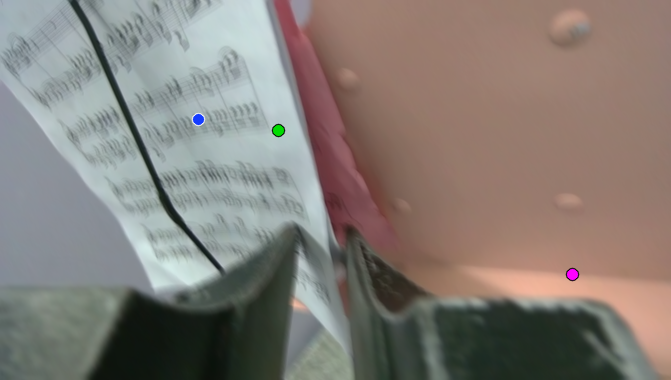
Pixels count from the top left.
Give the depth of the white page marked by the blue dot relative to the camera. around 0.140 meters
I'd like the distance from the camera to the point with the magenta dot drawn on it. around 0.143 meters
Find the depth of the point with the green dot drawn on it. around 0.125 meters
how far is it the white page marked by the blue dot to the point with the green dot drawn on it around 0.039 meters
